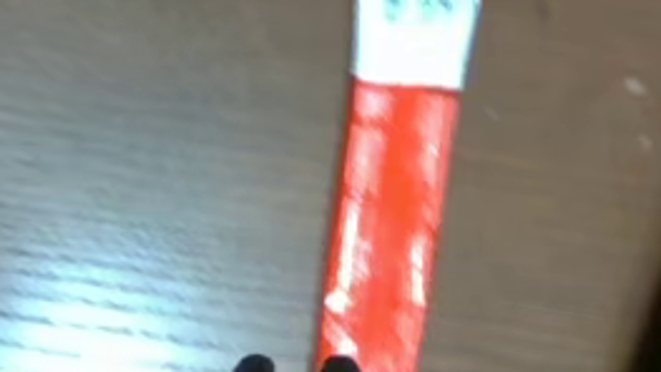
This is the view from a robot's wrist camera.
<question>How much distance separates the camera from the surface at (162, 260)? Tell me briefly.</question>
<answer>In this image, the depth of the surface at (162, 260) is roughly 8.7 inches.</answer>
<question>camera to the surface at (473, 353) distance pls
Tell me briefly.</question>
<answer>From the viewpoint of this photo, the surface at (473, 353) is 10.0 inches away.</answer>
<question>Where along the depth axis is the surface at (614, 174), counting from the camera? Tell me briefly.</question>
<answer>The surface at (614, 174) has a depth from the camera of 9.7 inches.</answer>
<question>Please tell me the depth of the surface at (483, 343) as seen from the camera. Tell me briefly.</question>
<answer>In camera coordinates, the surface at (483, 343) has a depth of 10.0 inches.</answer>
